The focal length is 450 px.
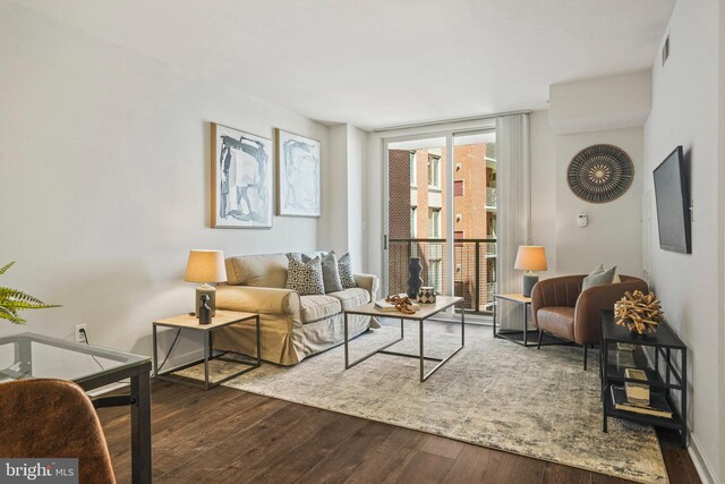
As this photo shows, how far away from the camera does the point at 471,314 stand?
5801 millimetres

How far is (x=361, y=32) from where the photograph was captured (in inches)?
121

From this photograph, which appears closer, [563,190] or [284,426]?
[284,426]

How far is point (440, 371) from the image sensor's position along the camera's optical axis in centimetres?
358

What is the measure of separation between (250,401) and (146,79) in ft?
8.37

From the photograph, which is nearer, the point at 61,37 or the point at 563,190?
the point at 61,37

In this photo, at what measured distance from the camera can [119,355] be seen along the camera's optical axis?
1334 mm

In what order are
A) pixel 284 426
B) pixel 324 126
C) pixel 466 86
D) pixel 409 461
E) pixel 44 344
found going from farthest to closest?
pixel 324 126
pixel 466 86
pixel 284 426
pixel 409 461
pixel 44 344

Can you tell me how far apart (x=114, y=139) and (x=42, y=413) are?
2813 millimetres

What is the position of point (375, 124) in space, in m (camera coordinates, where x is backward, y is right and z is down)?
(-5.62, 0.16, -1.48)

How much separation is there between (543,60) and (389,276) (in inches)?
132

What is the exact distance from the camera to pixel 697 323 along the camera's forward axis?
220cm

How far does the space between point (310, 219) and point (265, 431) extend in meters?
3.26

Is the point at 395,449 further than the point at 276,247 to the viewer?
No

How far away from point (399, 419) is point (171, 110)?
298cm

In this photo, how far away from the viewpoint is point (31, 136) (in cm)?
279

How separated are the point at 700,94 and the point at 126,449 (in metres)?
3.37

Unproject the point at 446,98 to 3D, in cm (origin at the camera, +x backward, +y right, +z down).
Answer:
(-452, 85, -145)

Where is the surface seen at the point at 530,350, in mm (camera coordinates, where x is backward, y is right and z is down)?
(-4172, 1563, 1010)

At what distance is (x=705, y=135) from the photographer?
2.06 m

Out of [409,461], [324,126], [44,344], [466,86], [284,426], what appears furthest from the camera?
[324,126]

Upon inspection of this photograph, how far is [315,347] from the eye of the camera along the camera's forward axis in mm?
3980

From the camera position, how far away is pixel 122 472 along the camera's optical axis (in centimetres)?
212
